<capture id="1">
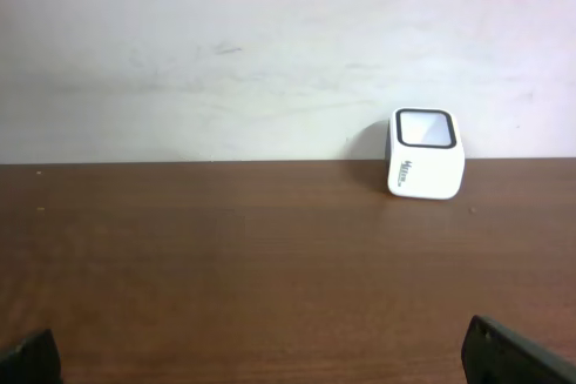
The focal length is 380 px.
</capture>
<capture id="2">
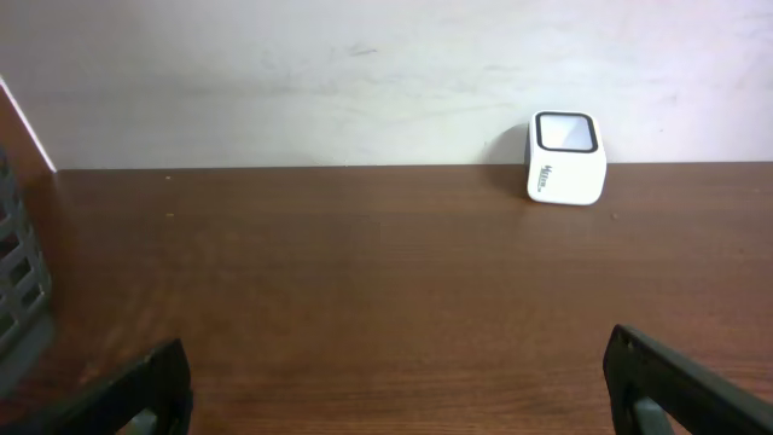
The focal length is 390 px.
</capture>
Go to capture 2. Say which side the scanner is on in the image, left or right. right
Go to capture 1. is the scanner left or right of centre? right
